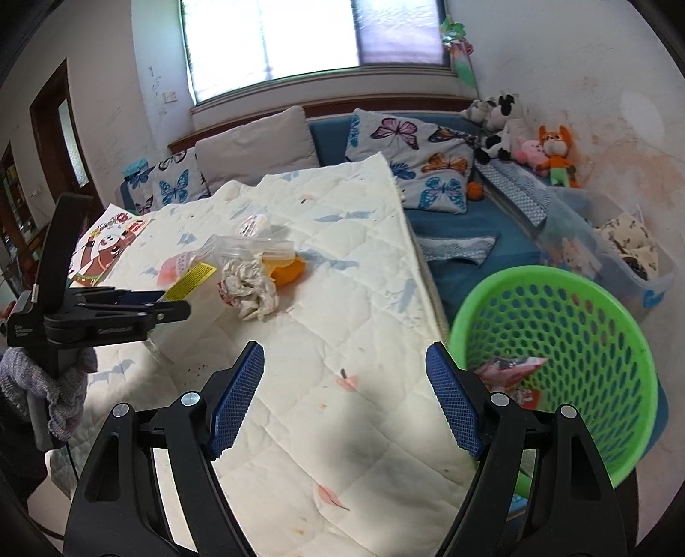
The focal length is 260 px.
Q1. How far is the spot at pixel (421, 359) from where the picture was taken in cm?
A1. 20.7

Q2. How far is the spot at pixel (188, 214) from where the picture was taken in cm?
A2. 52.0

Q3. How far is the spot at pixel (420, 413) from where the picture was taken in cm?
A3. 17.2

Q4. How far is the spot at pixel (279, 452) from where the picture was taken in cm?
A4. 15.9

Q5. How far is the spot at pixel (175, 405) from where the picture was taken in cm?
A5. 6.5

Q6. How far is the spot at pixel (383, 235) from where the picture was taken in cm?
A6. 35.0

